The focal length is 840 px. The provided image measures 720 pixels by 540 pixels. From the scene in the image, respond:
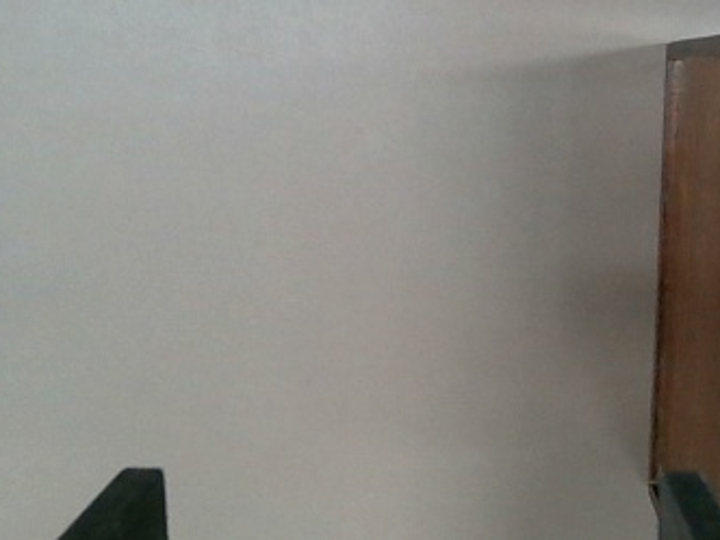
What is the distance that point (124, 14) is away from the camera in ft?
2.07

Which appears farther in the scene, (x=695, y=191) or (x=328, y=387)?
(x=328, y=387)

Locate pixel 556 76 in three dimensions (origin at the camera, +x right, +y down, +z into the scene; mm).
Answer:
(143, -140, 591)

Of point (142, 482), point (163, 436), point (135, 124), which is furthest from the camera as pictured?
point (163, 436)

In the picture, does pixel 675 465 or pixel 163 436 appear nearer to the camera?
pixel 675 465

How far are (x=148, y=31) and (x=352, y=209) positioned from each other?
20.0 cm

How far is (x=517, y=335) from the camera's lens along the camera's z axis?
2.104 ft

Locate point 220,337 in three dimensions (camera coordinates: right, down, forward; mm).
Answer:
(-107, 51, 680)

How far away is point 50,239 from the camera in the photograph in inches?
26.88

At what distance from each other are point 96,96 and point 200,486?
12.54 inches

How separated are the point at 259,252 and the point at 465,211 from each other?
0.528 feet

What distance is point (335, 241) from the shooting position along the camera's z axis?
647mm

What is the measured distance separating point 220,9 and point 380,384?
12.14 inches

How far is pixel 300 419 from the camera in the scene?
0.69m

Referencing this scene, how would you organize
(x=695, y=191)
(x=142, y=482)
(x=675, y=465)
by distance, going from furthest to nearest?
(x=675, y=465)
(x=695, y=191)
(x=142, y=482)

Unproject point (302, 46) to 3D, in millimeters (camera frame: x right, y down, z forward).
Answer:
(-42, -165, 616)

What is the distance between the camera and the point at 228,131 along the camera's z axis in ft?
2.10

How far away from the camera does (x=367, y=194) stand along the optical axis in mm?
634

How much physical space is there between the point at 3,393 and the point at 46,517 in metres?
0.11

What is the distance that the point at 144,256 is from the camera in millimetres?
674

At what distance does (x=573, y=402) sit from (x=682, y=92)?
0.25 metres

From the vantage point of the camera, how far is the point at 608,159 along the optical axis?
599 mm

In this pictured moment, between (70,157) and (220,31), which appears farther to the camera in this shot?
(70,157)
